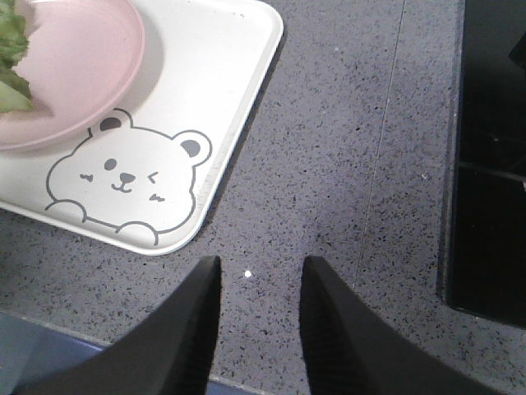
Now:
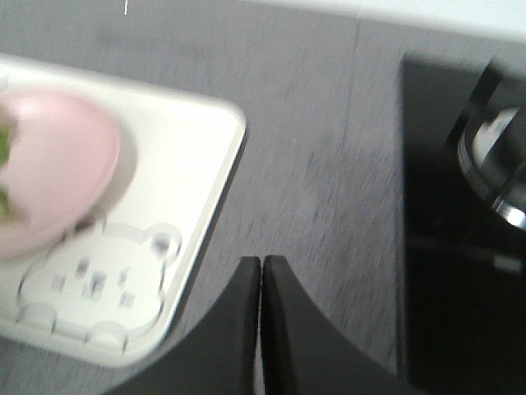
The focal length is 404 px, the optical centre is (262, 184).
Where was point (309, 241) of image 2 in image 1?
[350, 153]
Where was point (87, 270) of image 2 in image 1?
[114, 169]
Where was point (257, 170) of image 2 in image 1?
[296, 75]
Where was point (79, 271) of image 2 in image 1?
[106, 169]
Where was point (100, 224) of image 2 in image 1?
[127, 122]
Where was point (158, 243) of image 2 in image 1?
[188, 145]
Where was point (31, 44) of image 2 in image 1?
out of view
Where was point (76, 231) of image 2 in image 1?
[101, 128]
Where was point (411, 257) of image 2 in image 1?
[463, 174]
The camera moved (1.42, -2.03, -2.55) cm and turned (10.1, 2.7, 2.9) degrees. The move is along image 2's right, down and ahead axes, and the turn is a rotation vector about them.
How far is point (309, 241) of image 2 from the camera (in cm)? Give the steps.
Same point in image 1: (350, 153)
Lens distortion: small
Corrected for the turn = (350, 153) rotated by (-10.1, -2.7, -2.9) degrees = (330, 220)
Disparity in x = 330 - 309 = 21 px
Pixels from centre = 330 - 262 = 68 px
Depth = (focal length · move right - pixels from centre · move ahead) / disparity = (404 · 1.42 - 68 · (-2.55)) / 21 = (573.68 - (-173.4)) / 21 = 747.08 / 21 = 35.6 cm
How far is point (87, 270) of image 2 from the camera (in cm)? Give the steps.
Same point in image 1: (114, 169)
Lens distortion: small
Corrected for the turn = (114, 169) rotated by (-10.1, -2.7, -2.9) degrees = (91, 249)
Disparity in y = 249 - 270 = -21 px
Pixels from centre = 249 - 184 = 65 px
Depth = (focal length · move down - pixels from centre · move ahead) / disparity = (404 · (-2.03) - 65 · (-2.55)) / (-21) = (-820.12 - (-165.75)) / (-21) = -654.37 / (-21) = 31.2 cm
